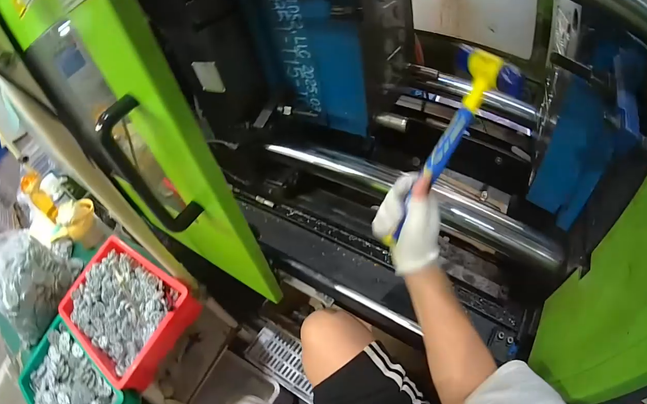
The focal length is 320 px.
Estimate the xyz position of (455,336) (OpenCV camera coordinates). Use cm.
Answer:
(16.5, 15.1, 33.3)

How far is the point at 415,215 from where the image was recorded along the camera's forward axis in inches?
13.96

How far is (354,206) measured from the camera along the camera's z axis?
2.234ft

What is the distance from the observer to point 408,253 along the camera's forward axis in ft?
1.187

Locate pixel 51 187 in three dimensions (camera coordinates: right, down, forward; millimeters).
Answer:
(-828, -81, 721)

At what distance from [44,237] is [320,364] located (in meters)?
0.989

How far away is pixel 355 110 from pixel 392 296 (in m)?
0.352

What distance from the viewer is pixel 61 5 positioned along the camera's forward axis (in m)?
0.184

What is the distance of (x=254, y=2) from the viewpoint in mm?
470

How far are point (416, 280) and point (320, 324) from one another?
0.256 metres

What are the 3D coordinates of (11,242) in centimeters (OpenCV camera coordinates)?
(-80.9, 7.1, 52.6)

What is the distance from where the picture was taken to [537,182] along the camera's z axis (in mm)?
440

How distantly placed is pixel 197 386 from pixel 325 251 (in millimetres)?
549

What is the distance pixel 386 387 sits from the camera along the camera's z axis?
462mm

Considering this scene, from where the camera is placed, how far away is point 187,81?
1.801ft

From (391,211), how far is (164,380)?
2.549 ft

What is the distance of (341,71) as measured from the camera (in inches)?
20.65
